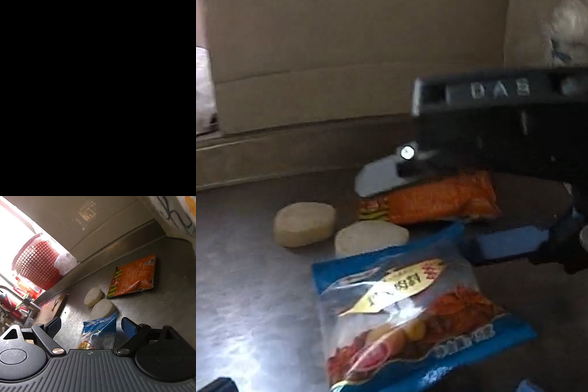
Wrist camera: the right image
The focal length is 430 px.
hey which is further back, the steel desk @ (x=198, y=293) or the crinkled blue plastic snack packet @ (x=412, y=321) steel desk
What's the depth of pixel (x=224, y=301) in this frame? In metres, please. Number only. 0.25
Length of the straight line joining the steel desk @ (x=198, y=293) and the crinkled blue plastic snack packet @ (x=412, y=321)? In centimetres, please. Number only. 15
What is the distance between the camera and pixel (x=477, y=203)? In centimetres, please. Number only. 33
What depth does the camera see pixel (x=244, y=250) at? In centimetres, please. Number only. 30
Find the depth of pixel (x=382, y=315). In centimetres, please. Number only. 19
